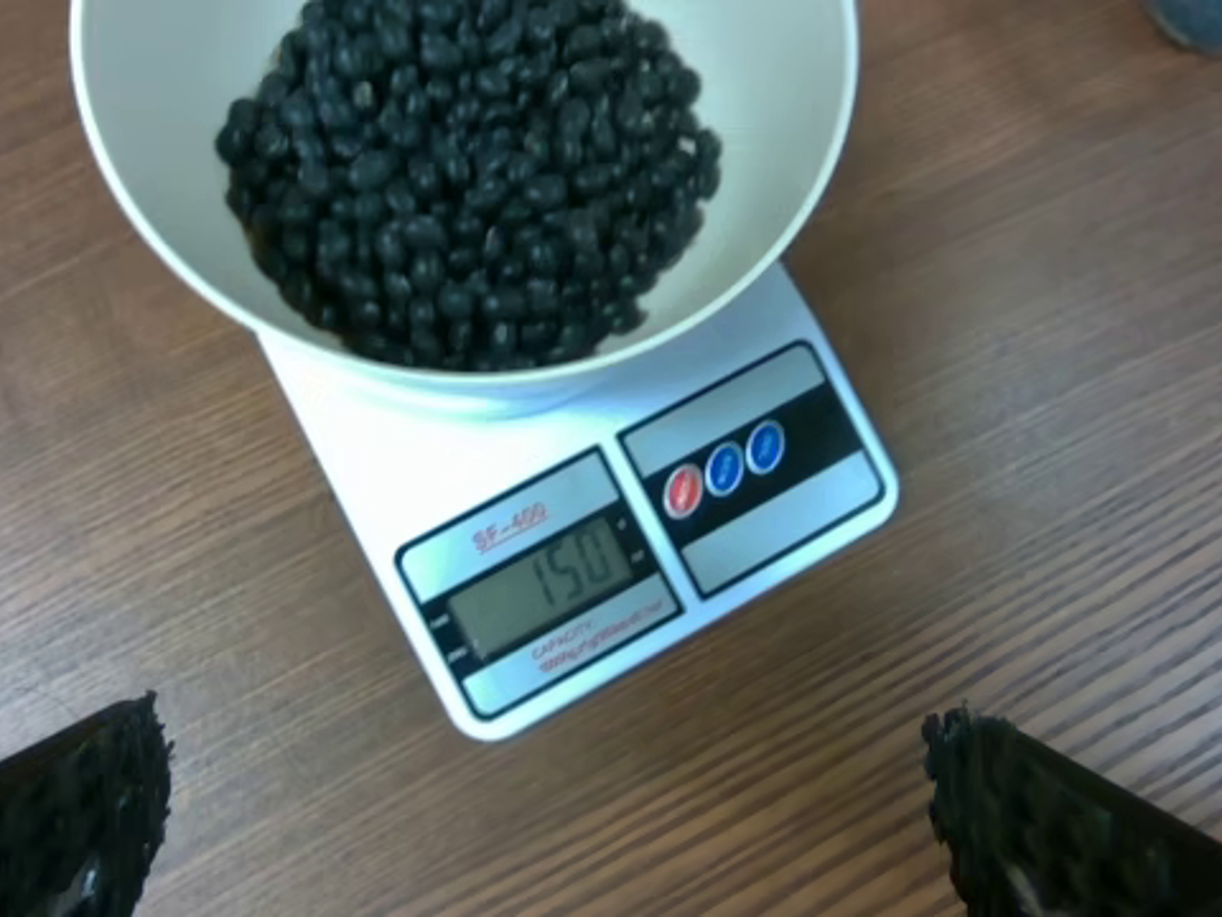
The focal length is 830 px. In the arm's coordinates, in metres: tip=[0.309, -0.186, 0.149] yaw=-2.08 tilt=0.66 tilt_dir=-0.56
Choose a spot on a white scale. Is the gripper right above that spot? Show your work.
White scale: at (576, 526)
Spot straight below the gripper: (545, 680)
Gap right in the picture ≈ 0.009 m
Gap up in the picture ≈ 0.044 m
Picture right, in the arm's axes = (cos(yaw), sin(yaw)) = (cos(-2.08), sin(-2.08)) = (-0.487, -0.873)
Picture up, in the arm's axes = (-sin(yaw), cos(yaw)) = (0.873, -0.487)
Move = gap right * picture right + gap up * picture up = 0.009 * (-0.487, -0.873) + 0.044 * (0.873, -0.487) = (0.034, -0.029) m
New position = tip + move = (0.309, -0.186) + (0.034, -0.029) = (0.343, -0.215) m
Distance to move = sqrt(0.034^2 + (-0.029)^2) = 0.045 m
Lined up (within 0.02 m)? 0.045 >= 0.02, so no
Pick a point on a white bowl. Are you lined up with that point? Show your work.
White bowl: at (169, 54)
Spot straight below the gripper: (545, 680)
Gap right in the picture ≈ -0.095 m
Gap up in the picture ≈ 0.150 m
Picture right, in the arm's axes = (cos(yaw), sin(yaw)) = (cos(-2.08), sin(-2.08)) = (-0.487, -0.873)
Picture up, in the arm's axes = (-sin(yaw), cos(yaw)) = (0.873, -0.487)
Move = gap right * picture right + gap up * picture up = -0.095 * (-0.487, -0.873) + 0.150 * (0.873, -0.487) = (0.177, 0.010) m
New position = tip + move = (0.309, -0.186) + (0.177, 0.010) = (0.486, -0.176) m
Distance to move = sqrt(0.177^2 + 0.010^2) = 0.177 m
Lined up (within 0.02 m)? 0.177 >= 0.02, so no
